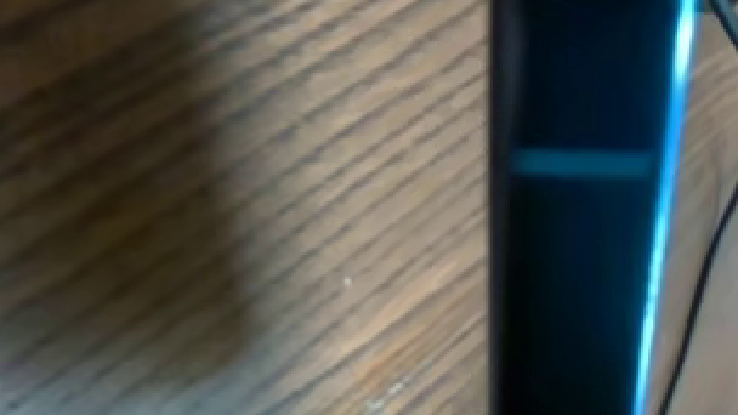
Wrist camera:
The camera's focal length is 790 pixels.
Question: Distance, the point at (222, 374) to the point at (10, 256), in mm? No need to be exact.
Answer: 53 millimetres

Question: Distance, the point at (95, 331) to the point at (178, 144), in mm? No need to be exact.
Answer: 35 millimetres

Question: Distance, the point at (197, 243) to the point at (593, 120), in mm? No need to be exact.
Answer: 121 millimetres

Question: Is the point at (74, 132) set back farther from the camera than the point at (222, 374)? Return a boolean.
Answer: False

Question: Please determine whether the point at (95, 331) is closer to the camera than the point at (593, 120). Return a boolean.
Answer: False

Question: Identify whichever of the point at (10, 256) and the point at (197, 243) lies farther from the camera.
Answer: The point at (197, 243)

